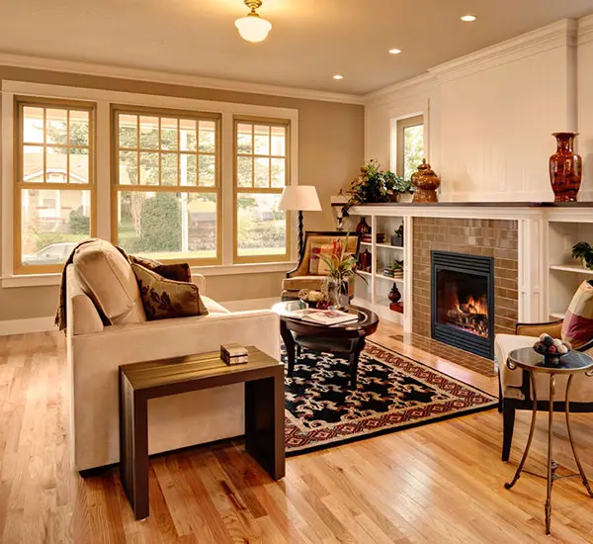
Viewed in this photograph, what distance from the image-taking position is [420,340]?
5.27 metres

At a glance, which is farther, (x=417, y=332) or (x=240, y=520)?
(x=417, y=332)

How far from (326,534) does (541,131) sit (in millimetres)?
3818

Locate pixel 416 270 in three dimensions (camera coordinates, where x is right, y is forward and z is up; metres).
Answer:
(1.24, 5.54, 0.02)

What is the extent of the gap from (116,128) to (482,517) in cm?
519

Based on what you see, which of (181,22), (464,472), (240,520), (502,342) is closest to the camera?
(240,520)

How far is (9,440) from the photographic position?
295 centimetres

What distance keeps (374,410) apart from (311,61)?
365 cm

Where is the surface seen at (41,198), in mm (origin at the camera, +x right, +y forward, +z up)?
(-2656, 5555, 765)

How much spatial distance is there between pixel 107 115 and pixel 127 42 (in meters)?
1.08

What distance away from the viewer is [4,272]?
538 centimetres

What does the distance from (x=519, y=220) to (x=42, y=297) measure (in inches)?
184

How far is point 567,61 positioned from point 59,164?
486 cm

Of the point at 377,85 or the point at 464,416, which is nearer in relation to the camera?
the point at 464,416

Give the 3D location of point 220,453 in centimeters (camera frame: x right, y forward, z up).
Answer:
(-40, 281, -95)

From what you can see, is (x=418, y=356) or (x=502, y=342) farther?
(x=418, y=356)

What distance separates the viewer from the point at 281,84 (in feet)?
20.9

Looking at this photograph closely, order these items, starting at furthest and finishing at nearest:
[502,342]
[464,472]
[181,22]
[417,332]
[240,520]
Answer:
1. [417,332]
2. [181,22]
3. [502,342]
4. [464,472]
5. [240,520]

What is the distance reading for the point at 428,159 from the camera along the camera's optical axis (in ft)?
19.8

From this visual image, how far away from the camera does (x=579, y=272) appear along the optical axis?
4039 millimetres

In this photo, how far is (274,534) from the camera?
6.85 feet

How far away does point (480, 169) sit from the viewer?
5.13 meters

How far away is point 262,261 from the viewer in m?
6.70
